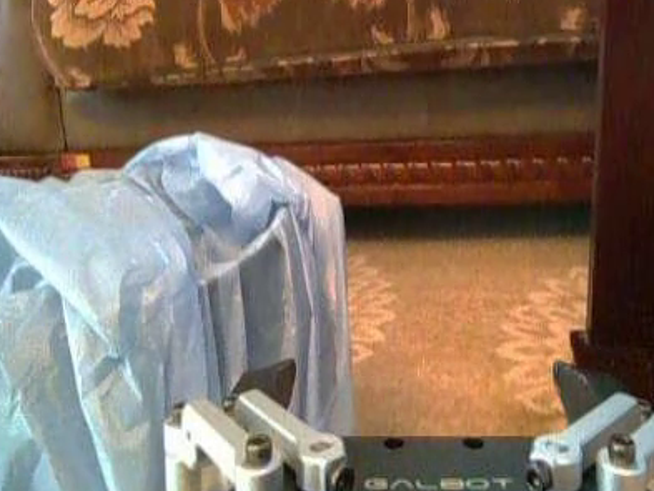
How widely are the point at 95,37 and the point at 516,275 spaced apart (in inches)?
28.49

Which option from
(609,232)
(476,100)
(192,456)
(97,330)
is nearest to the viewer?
(192,456)

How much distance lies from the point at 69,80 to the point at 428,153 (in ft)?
1.963

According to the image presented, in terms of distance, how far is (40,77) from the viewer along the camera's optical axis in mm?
1027

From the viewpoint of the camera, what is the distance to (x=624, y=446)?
0.121 metres

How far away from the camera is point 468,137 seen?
866 millimetres

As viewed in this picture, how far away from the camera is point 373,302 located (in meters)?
0.832

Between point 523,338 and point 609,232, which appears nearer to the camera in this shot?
point 609,232

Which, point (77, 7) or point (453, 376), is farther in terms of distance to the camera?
point (77, 7)

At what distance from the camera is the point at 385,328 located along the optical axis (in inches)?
30.52

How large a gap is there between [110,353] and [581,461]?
179mm

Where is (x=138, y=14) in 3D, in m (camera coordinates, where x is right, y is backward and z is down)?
(-0.289, -0.867, -0.270)

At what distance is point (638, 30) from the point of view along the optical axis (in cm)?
45.5

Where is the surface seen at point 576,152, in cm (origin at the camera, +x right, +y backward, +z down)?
(40.0, -82.7, -11.1)

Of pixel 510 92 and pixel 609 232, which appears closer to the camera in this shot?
pixel 609 232

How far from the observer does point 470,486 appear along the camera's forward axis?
12.8 cm

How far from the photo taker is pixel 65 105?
3.399 feet

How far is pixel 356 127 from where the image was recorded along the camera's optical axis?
2.964ft

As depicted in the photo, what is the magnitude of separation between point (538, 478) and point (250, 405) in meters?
0.075

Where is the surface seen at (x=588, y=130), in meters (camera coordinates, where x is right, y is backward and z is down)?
(0.418, -0.822, -0.137)

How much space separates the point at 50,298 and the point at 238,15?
0.644 meters

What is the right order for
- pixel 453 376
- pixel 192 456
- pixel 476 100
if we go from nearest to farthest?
pixel 192 456, pixel 453 376, pixel 476 100

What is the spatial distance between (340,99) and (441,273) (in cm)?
27.2
